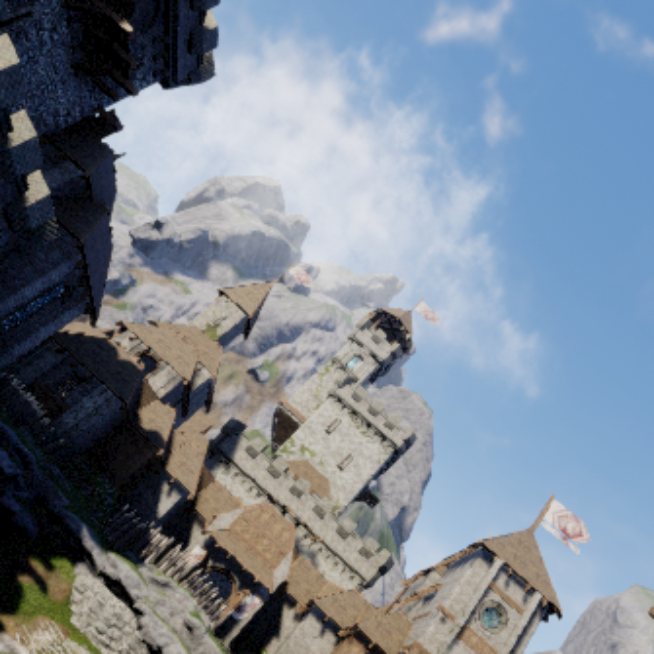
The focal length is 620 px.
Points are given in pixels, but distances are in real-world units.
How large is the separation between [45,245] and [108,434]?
50.4 ft

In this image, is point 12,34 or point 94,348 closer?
point 12,34

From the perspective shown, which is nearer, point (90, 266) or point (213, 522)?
point (90, 266)

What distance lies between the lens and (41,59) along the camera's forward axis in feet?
103

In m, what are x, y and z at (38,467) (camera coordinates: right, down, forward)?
(-14.30, 7.30, 31.83)

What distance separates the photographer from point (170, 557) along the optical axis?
36712 mm

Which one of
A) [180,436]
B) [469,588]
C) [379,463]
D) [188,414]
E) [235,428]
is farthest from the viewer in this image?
[379,463]

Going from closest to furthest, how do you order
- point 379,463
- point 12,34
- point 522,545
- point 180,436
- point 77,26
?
1. point 12,34
2. point 77,26
3. point 522,545
4. point 180,436
5. point 379,463

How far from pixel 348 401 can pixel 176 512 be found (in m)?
30.8

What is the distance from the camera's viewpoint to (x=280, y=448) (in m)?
68.8

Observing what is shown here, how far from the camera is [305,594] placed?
44.8 m

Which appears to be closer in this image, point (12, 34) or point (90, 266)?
point (12, 34)

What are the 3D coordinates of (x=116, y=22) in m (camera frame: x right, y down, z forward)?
(-9.13, -13.11, 30.32)

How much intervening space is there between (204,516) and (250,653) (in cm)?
1025

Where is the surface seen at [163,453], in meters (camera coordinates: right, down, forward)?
(-10.84, 8.84, 42.12)

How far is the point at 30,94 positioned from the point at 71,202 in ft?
16.2

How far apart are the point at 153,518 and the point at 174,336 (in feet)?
50.3

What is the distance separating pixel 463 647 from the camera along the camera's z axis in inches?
1435

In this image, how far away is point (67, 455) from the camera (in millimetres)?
39514

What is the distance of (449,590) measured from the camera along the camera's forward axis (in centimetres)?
3934

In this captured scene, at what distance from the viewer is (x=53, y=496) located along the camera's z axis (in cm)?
3279

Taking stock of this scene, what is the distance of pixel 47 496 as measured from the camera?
107 ft

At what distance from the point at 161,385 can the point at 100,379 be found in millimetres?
7775
